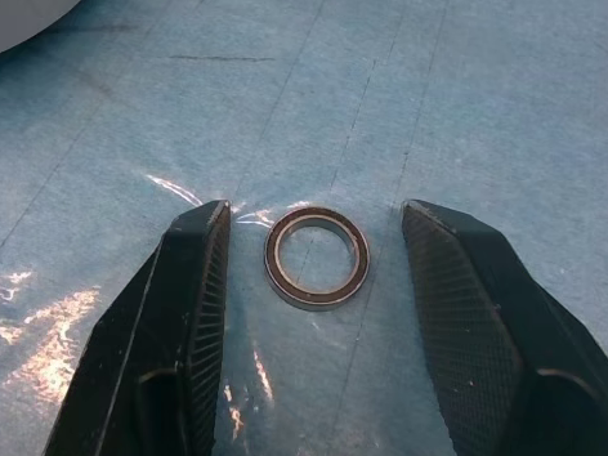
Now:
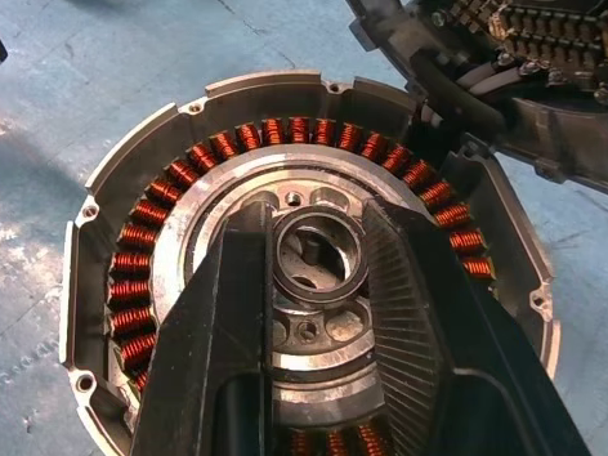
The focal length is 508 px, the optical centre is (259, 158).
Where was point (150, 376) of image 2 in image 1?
on the gripper
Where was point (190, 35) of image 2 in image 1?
out of view
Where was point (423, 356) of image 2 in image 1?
on the gripper
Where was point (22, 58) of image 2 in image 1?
out of view
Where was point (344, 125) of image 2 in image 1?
out of view
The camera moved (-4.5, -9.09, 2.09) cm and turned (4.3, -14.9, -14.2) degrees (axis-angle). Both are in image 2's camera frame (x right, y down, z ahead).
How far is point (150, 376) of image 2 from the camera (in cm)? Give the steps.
In image 1: it moves with the camera, so can't triangulate
Depth by eye ≈ 6.2 cm
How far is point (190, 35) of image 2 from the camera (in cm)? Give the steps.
In image 1: out of view, so can't triangulate
Depth by eye ≈ 19.1 cm
